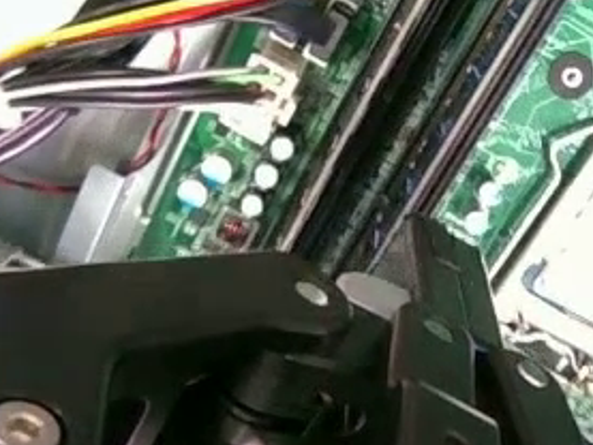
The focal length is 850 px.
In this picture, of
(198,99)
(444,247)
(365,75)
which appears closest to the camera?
(444,247)

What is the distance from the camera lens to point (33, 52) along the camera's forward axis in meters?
0.182

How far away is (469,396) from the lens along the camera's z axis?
0.355 feet

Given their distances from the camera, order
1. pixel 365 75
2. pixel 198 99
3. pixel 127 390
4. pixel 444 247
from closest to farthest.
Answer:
pixel 127 390 < pixel 444 247 < pixel 198 99 < pixel 365 75

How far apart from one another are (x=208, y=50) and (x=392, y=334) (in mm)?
133

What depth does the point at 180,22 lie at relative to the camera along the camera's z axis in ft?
0.587

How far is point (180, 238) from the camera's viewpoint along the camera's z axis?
0.250m

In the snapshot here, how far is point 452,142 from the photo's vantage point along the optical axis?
222 millimetres

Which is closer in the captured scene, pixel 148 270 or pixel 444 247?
pixel 148 270

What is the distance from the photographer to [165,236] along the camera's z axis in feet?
0.821

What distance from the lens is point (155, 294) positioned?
10.3 cm

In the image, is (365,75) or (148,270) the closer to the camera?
(148,270)

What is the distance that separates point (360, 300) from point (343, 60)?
10.7 cm

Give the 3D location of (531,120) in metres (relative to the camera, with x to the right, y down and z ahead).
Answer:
(0.063, -0.027, 0.226)

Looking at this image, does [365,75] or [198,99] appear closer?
[198,99]

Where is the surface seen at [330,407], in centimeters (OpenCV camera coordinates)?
(0.5, 2.5, 11.3)

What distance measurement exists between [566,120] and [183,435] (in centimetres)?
15.4

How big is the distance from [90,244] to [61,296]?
0.549 feet

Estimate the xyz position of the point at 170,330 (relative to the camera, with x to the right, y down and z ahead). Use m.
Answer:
(-0.014, 0.012, 0.097)

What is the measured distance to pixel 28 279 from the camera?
3.73 inches

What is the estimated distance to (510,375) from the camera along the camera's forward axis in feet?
0.409

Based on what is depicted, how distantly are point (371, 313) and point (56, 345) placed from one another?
57 mm

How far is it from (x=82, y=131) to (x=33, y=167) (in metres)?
0.019
